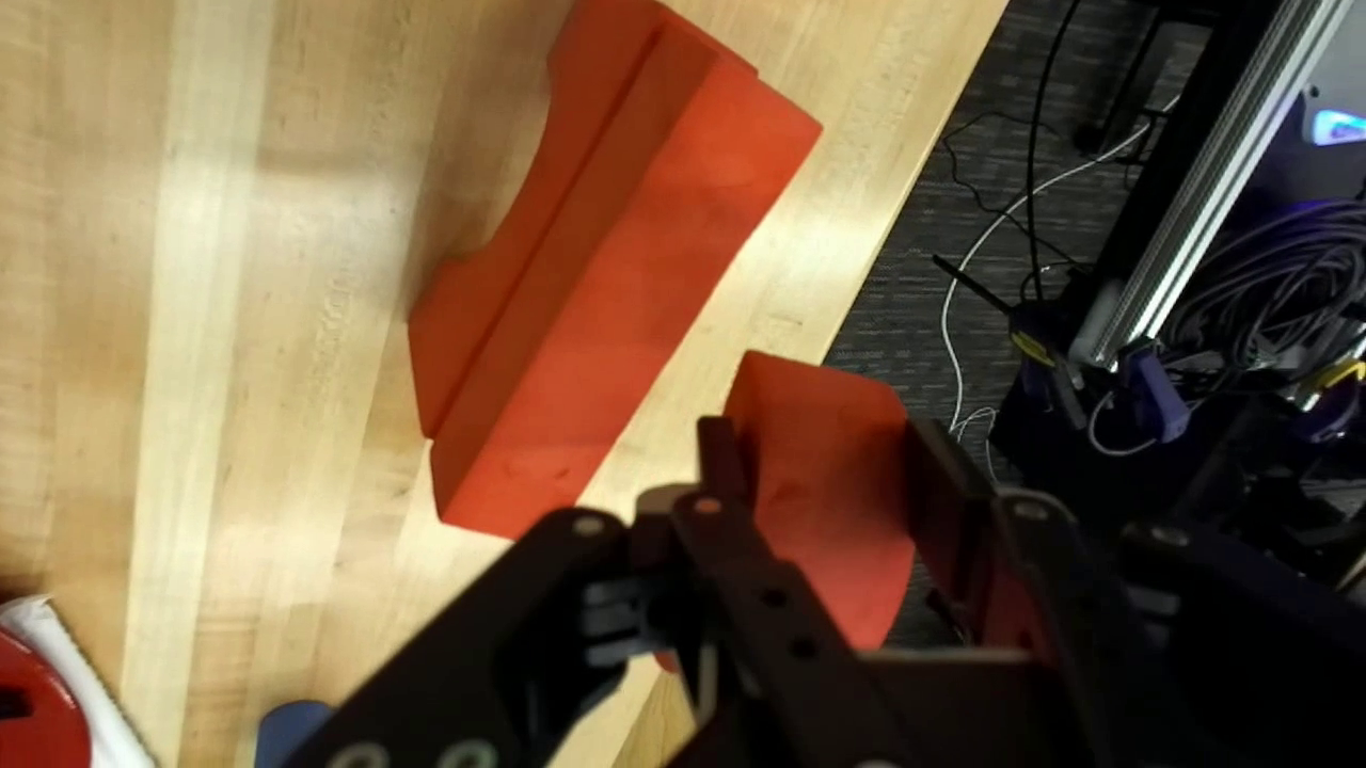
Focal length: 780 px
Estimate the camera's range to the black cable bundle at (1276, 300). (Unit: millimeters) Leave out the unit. 573
